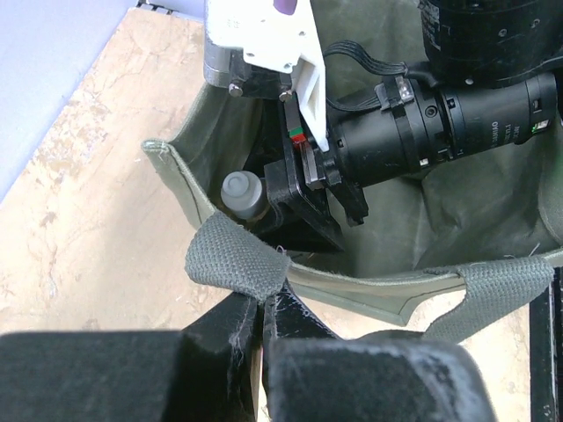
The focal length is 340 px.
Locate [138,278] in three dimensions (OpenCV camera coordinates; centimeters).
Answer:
(-18.2, 7.9, 42.1)

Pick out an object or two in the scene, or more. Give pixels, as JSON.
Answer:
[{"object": "canvas bag", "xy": [493, 221]}]

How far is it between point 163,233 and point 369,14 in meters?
0.340

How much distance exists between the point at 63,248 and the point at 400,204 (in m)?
0.443

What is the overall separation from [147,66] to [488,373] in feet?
2.132

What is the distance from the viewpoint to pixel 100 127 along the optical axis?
500 mm

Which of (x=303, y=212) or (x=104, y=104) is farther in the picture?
(x=104, y=104)

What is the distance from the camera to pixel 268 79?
140mm

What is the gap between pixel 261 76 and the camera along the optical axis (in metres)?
0.138

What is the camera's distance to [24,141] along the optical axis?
18.34 inches

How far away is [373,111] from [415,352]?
0.172 meters

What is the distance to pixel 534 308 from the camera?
1.441 feet

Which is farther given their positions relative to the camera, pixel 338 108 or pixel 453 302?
pixel 453 302

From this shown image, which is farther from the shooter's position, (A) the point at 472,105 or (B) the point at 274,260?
(A) the point at 472,105

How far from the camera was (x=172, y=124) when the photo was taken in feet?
1.673

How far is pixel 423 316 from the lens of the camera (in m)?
0.424

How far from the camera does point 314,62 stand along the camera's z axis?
0.454 feet

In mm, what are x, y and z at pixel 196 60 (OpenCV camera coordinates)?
(-147, -253, 560)
